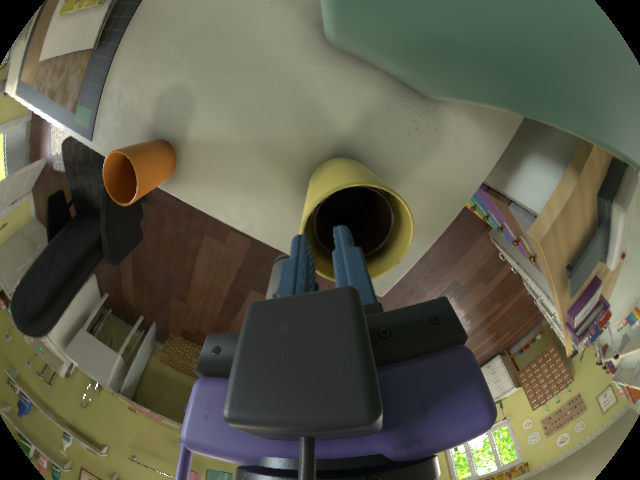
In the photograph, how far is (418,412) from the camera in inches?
1.51

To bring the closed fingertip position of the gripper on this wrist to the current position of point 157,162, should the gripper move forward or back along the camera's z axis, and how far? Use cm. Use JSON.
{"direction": "forward", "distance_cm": 5.5}

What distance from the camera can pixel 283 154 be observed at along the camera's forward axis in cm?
26.6

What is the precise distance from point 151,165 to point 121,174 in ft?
0.22

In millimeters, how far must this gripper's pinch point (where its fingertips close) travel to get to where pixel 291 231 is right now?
174

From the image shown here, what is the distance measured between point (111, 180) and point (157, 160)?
7.5 cm

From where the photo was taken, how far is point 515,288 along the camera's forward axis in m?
1.59

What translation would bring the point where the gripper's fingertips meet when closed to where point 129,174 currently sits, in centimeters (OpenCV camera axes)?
(-27.5, -9.8, 6.3)

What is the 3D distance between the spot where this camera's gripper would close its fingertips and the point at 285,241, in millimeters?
185

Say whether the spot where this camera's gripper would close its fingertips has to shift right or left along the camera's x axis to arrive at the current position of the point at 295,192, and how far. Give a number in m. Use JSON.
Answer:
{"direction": "left", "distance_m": 0.036}

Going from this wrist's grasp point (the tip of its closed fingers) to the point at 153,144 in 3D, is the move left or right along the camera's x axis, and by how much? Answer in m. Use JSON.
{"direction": "left", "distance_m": 0.222}

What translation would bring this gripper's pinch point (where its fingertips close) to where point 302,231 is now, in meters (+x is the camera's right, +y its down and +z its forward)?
(-0.017, -0.011, 0.019)

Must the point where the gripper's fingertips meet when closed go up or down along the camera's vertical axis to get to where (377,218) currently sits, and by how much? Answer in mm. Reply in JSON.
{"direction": "up", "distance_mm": 29}

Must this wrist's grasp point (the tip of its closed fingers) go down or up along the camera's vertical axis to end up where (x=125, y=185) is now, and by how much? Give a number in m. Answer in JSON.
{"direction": "up", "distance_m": 0.080}

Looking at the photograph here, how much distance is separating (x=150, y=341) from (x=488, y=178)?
2750 mm

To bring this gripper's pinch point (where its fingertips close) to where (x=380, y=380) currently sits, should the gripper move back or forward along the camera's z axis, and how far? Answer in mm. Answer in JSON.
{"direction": "back", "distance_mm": 109}

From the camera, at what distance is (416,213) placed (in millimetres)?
314

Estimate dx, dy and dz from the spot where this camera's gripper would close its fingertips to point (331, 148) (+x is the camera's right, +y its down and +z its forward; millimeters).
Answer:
(12, -121, 106)

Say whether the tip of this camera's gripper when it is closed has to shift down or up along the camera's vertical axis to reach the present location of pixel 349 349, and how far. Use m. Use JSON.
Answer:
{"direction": "down", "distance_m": 0.017}

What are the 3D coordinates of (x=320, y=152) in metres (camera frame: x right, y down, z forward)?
(0.001, -0.112, 0.266)
